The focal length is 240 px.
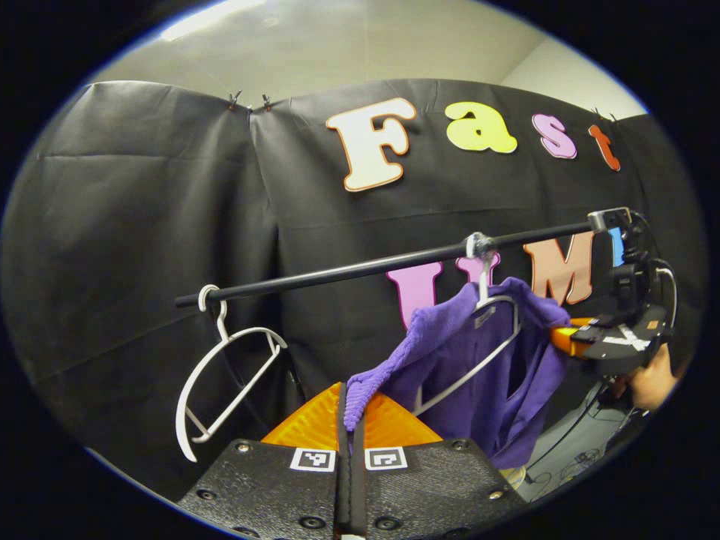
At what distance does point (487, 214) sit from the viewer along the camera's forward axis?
56.7 cm

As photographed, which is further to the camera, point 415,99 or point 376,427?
point 415,99

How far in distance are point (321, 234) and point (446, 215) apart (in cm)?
34.4

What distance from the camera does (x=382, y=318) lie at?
2.150 feet

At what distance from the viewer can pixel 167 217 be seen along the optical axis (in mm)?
349

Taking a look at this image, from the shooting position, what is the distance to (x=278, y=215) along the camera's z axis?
0.643 m

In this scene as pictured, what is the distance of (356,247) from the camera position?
640 mm

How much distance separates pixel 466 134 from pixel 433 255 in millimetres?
559

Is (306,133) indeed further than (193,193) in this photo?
Yes

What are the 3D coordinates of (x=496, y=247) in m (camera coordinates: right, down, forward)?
(0.167, -0.032, 0.258)

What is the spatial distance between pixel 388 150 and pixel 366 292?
45.6cm

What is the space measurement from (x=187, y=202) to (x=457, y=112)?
778 millimetres

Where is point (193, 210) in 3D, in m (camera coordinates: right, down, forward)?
(-0.357, -0.149, 0.411)

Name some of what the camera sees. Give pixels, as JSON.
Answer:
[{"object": "purple ribbed jacket", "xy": [471, 360]}]

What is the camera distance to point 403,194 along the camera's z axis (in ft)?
1.978

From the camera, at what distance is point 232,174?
0.524 m

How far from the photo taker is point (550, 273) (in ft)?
1.768

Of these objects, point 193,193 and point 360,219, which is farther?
point 360,219
